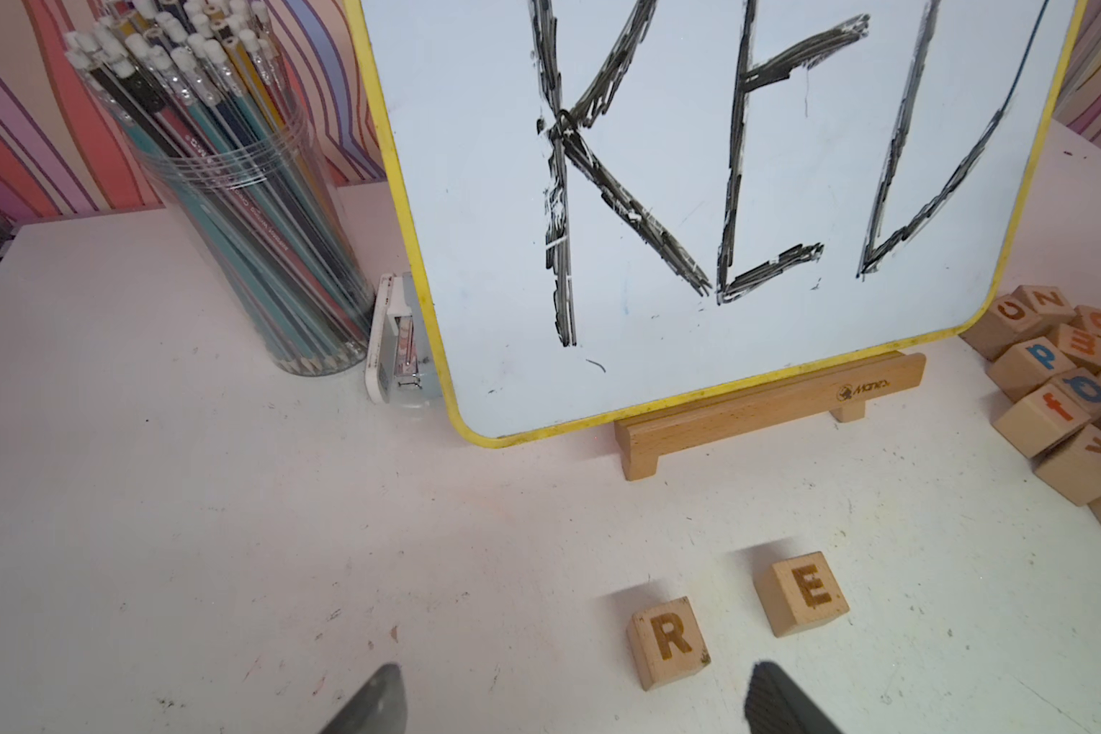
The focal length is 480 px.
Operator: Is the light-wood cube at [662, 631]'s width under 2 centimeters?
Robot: No
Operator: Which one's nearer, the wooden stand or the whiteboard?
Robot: The whiteboard is closest.
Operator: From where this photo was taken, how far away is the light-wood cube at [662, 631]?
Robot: Roughly 22.8 centimeters from the viewpoint.
